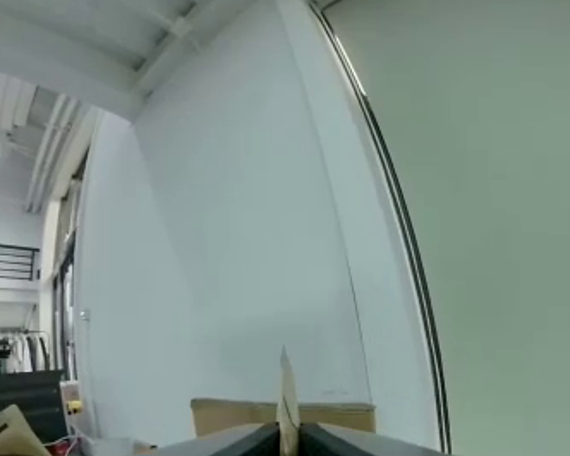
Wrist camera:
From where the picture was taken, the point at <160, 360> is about 87.4 cm away.
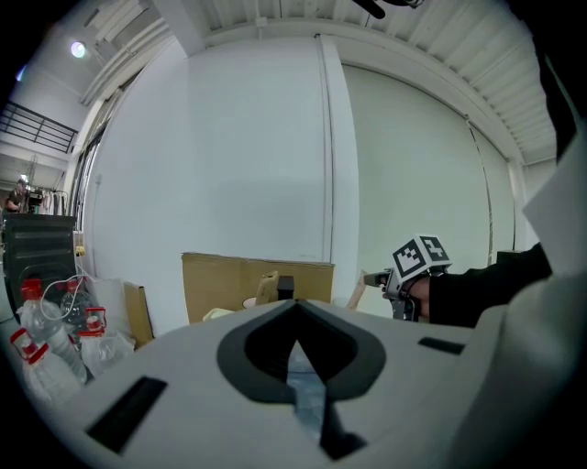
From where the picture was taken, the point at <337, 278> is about 47.2 cm away.
